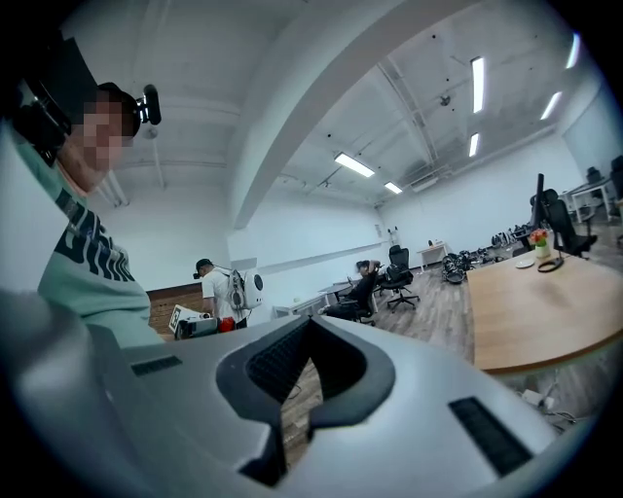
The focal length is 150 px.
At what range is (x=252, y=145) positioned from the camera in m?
1.212

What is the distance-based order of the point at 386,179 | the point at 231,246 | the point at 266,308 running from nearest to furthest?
the point at 231,246 → the point at 266,308 → the point at 386,179

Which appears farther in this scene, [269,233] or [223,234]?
[269,233]

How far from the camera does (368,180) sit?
4240 millimetres

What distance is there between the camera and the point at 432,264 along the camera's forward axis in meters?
4.605

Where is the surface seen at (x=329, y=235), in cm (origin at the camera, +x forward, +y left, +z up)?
(371.5, -42.3, 24.1)

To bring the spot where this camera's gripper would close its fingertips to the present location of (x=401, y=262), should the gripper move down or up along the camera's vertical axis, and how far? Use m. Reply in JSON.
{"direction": "down", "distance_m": 0.280}

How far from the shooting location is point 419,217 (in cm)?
491.4

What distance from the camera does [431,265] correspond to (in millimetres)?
4622

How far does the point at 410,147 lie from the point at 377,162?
1.008 meters

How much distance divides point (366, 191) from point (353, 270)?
291.6cm

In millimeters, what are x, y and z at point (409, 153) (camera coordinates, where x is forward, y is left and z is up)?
(3261, -2677, 2563)

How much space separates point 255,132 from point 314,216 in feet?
8.295

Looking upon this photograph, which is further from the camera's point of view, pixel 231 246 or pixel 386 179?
pixel 386 179

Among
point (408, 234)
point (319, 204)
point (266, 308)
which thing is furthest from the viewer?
point (408, 234)

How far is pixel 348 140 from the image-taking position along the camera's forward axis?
2.555 m

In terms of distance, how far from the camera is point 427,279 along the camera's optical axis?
3339 mm

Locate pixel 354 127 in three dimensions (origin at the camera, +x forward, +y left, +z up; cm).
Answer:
(228.1, -78.8, 221.2)

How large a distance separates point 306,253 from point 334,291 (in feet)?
3.267

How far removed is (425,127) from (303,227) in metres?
3.727

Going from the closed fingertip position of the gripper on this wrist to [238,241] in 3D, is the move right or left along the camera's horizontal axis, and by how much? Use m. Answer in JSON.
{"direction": "left", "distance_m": 1.128}

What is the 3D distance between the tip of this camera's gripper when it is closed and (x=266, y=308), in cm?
255.3

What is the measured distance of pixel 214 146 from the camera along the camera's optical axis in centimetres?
168.6

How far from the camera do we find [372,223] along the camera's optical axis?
541.6 centimetres

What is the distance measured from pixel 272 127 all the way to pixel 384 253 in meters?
5.696

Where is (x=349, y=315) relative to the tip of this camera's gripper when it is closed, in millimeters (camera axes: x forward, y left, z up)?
(1839, -534, -950)
